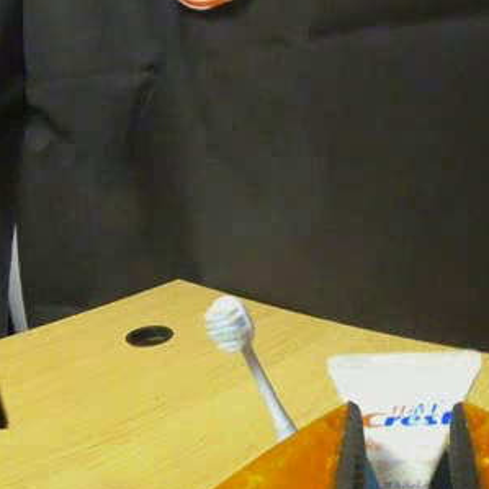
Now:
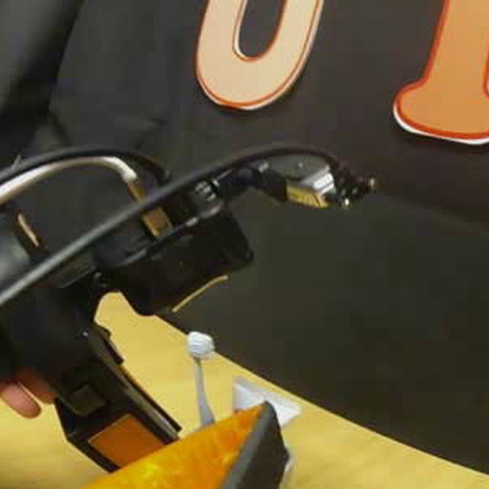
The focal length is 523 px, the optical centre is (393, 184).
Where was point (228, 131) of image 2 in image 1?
[227, 34]
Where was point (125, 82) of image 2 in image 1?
[96, 39]
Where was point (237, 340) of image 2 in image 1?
[329, 292]
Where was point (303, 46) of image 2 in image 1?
out of view
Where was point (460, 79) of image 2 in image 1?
out of view
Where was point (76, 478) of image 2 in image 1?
out of view
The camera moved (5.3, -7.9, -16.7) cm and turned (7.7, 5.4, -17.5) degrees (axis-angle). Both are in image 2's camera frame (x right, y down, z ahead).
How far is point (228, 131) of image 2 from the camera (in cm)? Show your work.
Same point in image 1: (227, 34)
Lens distortion: too large to triangulate
Depth by eye ≈ 66.7 cm
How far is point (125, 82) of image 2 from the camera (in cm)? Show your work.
Same point in image 1: (96, 39)
Lens distortion: too large to triangulate
Depth by eye ≈ 80.4 cm
